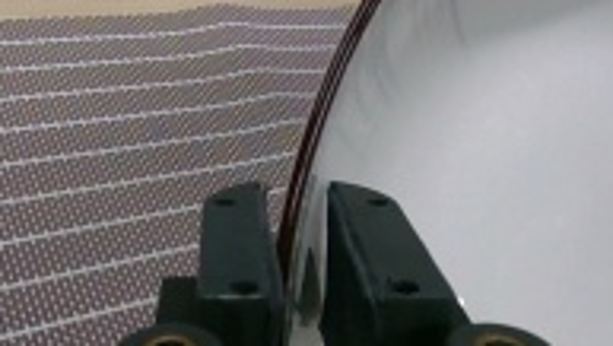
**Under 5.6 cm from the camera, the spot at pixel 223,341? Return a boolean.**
false

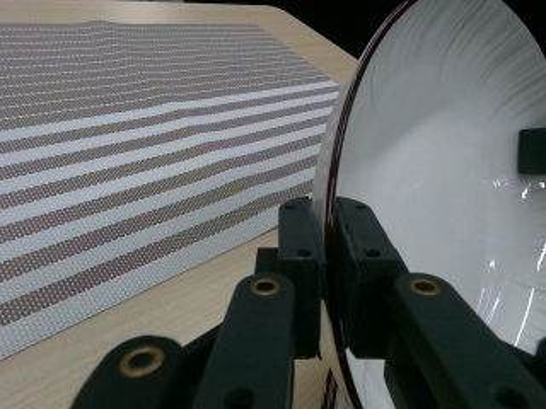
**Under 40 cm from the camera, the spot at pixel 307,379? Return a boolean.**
true

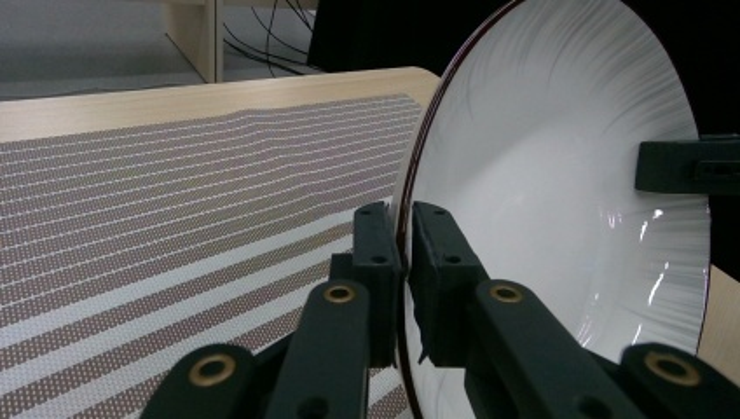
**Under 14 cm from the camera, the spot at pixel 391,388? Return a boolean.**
false

